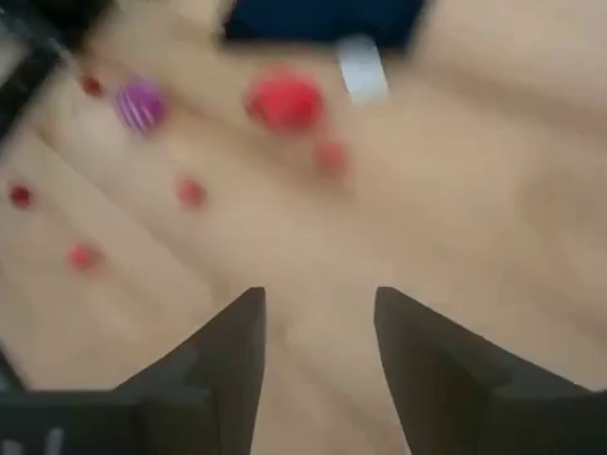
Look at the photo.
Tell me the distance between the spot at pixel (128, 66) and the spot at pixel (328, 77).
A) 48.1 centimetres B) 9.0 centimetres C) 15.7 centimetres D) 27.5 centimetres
D) 27.5 centimetres
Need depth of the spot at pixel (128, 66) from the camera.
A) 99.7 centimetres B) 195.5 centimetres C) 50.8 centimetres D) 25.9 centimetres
C) 50.8 centimetres
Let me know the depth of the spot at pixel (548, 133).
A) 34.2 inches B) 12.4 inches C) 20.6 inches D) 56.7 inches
B) 12.4 inches
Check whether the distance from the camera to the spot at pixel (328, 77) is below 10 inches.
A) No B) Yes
A) No
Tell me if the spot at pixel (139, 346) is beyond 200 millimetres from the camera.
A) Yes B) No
A) Yes
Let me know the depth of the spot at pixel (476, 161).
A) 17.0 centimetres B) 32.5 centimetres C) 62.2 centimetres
B) 32.5 centimetres
